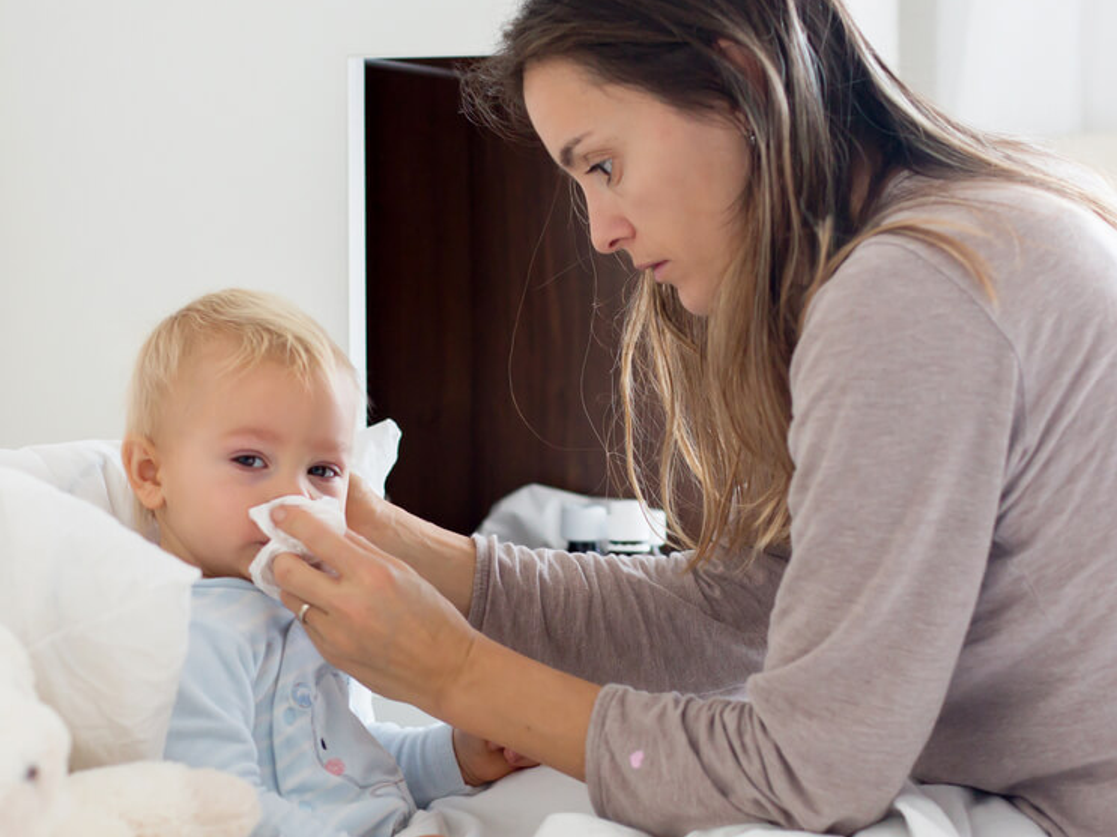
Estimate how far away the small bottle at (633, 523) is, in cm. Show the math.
Endpoints: (607, 527), (667, 527)
Physical size ≈ 9.1 cm
Apparent size = 667 - 607 = 60 px
Focal length ≈ 1410 px
Depth = focal length * physical size / apparent size = 1410 * 9.1 / 60 = 213.8 cm
